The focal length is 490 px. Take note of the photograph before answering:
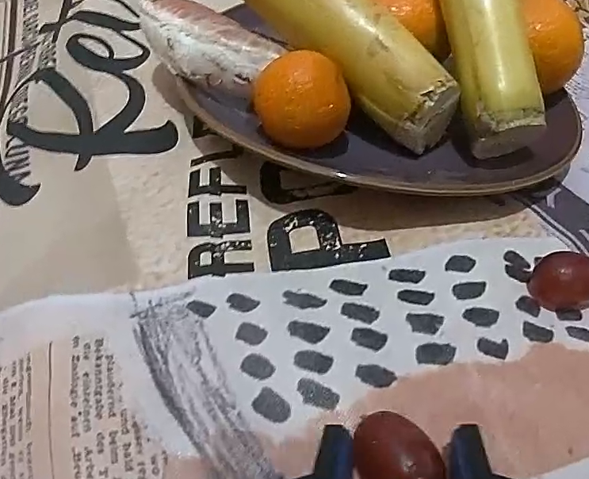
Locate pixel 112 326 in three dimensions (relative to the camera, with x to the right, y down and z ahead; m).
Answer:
(-0.060, 0.026, 0.150)

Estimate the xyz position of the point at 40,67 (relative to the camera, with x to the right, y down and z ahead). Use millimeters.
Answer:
(-152, -103, 246)

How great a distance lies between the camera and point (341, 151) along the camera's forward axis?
18.8cm

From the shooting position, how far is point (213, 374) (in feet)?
0.450

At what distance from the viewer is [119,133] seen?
20.7 cm

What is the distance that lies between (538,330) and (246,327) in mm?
93

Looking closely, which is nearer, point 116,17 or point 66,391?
point 66,391

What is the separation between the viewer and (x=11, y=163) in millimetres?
199

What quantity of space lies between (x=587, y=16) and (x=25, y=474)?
451mm

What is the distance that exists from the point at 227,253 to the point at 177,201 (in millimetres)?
32

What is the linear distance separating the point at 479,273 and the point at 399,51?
3.47 inches

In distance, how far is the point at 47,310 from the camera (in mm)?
154

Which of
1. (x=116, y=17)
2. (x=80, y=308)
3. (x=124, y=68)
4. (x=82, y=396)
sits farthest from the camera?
(x=116, y=17)

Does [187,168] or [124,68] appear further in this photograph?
[124,68]

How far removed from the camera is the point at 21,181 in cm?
19.3

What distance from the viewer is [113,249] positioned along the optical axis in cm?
16.9

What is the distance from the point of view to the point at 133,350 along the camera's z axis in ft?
0.473

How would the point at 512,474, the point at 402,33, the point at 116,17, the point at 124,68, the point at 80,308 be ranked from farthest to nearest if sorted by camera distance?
the point at 116,17
the point at 124,68
the point at 402,33
the point at 80,308
the point at 512,474

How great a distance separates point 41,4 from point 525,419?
0.408 m

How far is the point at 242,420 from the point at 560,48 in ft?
0.683

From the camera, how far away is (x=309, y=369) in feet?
0.450

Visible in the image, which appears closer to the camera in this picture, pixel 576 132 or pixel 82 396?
pixel 82 396

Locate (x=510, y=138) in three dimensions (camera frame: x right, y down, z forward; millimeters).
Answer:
(79, -41, 170)
